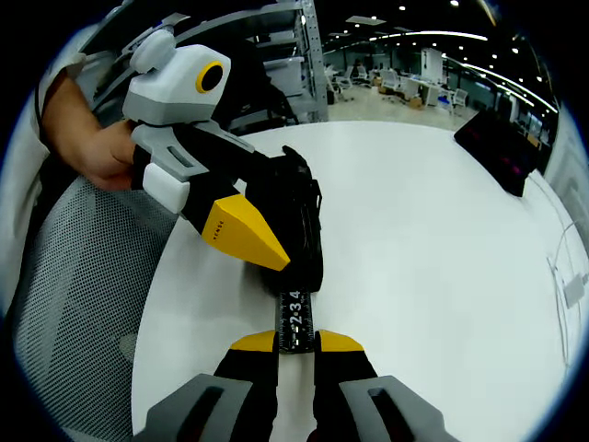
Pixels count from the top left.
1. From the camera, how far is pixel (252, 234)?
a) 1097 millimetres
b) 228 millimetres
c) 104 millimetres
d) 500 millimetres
c)
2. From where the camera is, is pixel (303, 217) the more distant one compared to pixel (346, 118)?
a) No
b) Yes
a)
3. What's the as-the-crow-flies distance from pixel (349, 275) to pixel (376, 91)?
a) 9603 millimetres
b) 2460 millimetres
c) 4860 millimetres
c)
